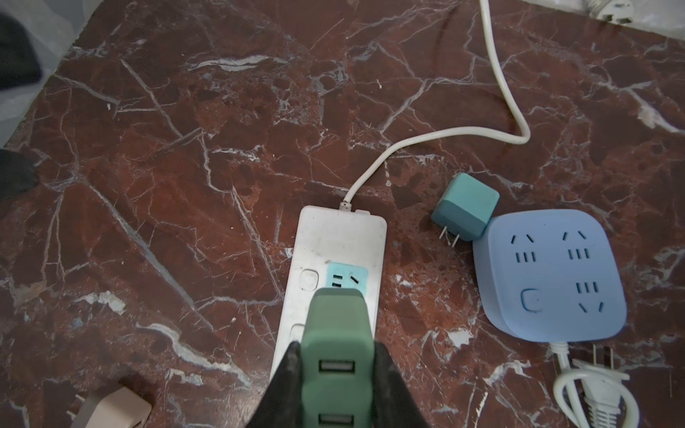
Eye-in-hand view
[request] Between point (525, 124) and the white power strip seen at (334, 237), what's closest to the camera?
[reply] The white power strip seen at (334, 237), by the look of it.
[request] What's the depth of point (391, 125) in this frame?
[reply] It's 26.5 centimetres away.
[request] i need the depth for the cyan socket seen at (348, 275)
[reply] Roughly 20.4 centimetres from the viewpoint.
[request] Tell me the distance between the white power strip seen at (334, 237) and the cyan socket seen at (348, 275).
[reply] Best guess: 3.3 centimetres.
